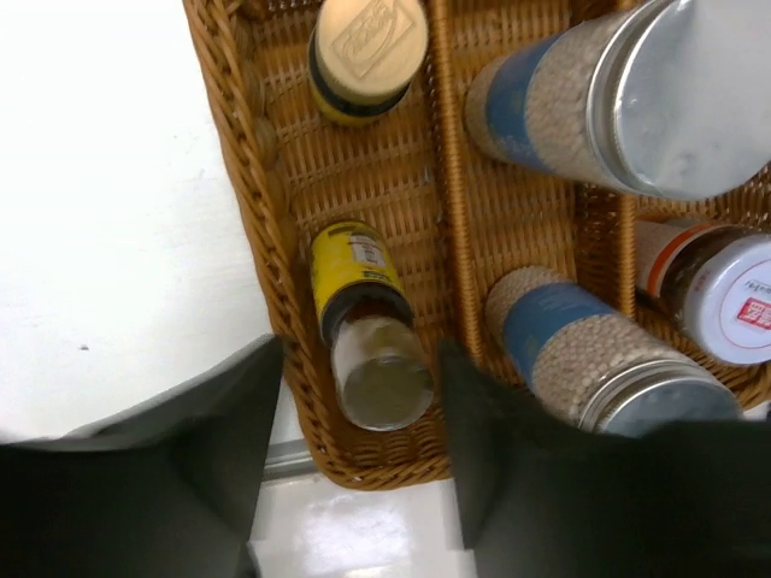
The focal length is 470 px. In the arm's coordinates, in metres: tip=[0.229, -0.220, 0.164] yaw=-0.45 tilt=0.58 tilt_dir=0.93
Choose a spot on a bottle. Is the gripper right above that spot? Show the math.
Bottle: at (702, 271)
Spot straight below the gripper: (339, 245)
Error right in the image ≈ 0.164 m
Error up in the image ≈ 0.005 m (measured in the arm's xy plane; from this camera angle, the point appears below the landing spot)
Image right, in the arm's axes = (cos(yaw), sin(yaw)) = (cos(-0.45), sin(-0.45)) = (0.900, -0.435)
Image up, in the arm's axes = (-sin(yaw), cos(yaw)) = (0.435, 0.900)
Move = error right × image right + error up × image up = 0.164 × (0.900, -0.435) + 0.005 × (0.435, 0.900) = (0.150, -0.067) m
Target = tip + move = (0.229, -0.220) + (0.150, -0.067) = (0.379, -0.287) m
Length of the move = √(0.150² + (-0.067)²) = 0.164 m
Lined up (within 0.02 m)? 0.164 ≥ 0.02, so no
